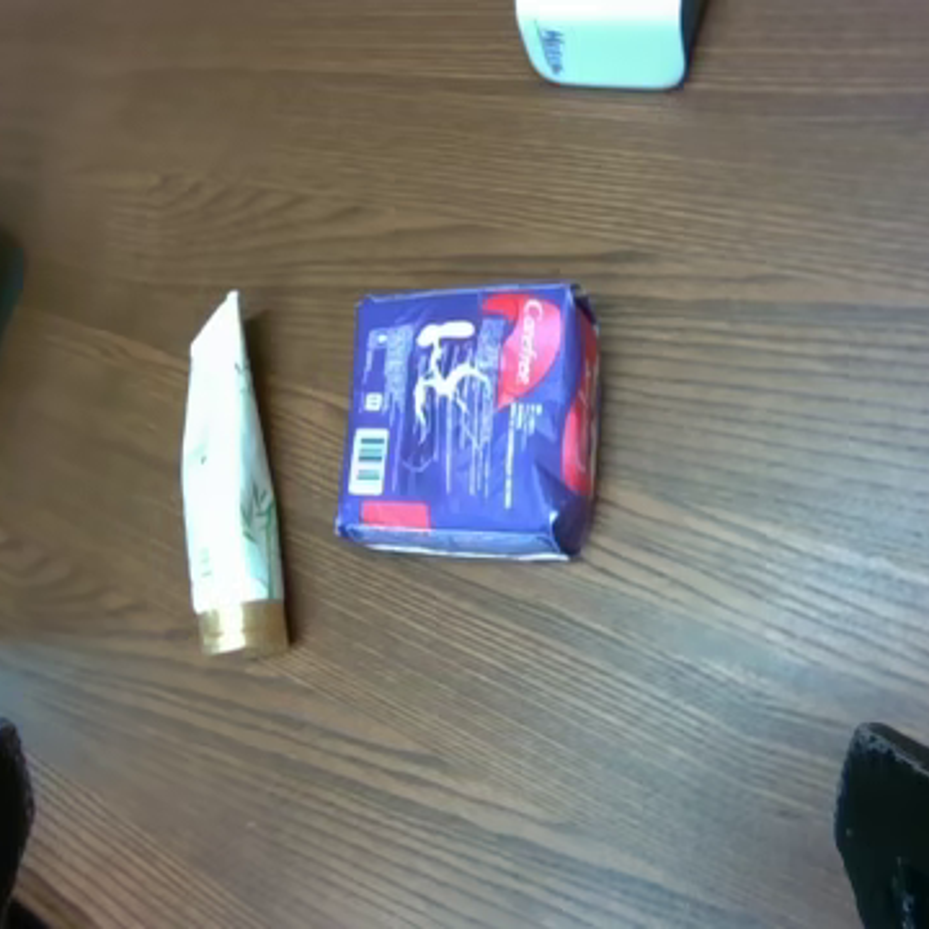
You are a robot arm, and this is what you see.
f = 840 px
If the purple pack should be pushed away from the white tube, do the fingers go on its right or left side in the camera image?
Left.

If the white tube were pushed directly toward the centre of the photo, which way would it move in the image, right or left?
Right.

